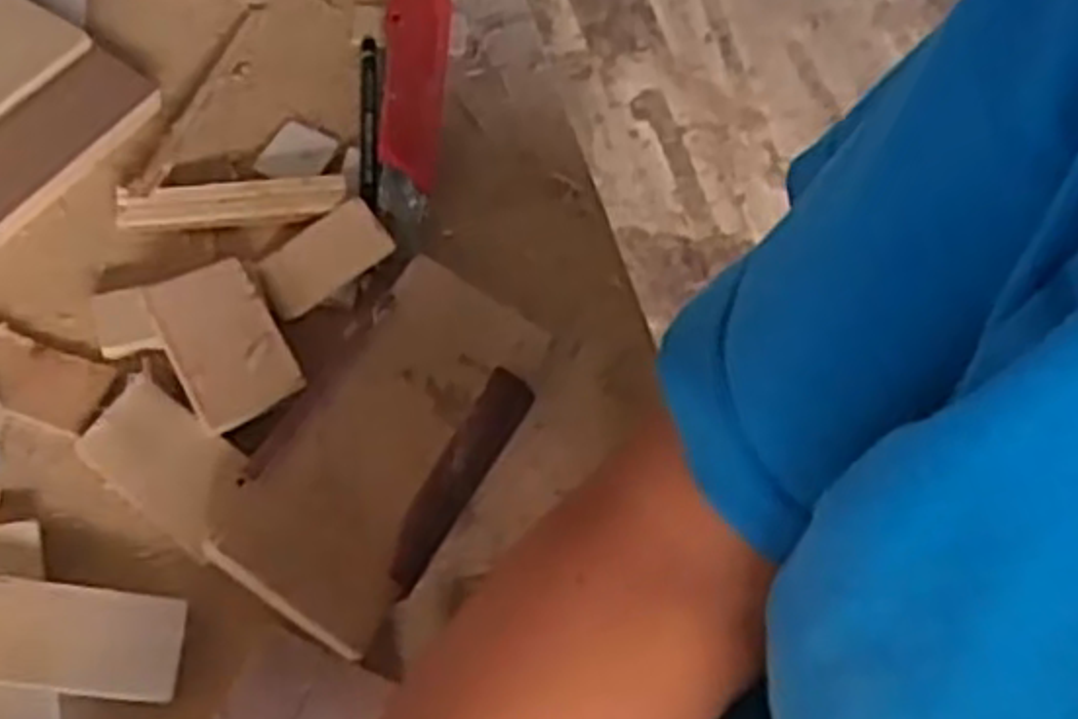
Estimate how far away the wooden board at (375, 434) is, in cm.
45.5
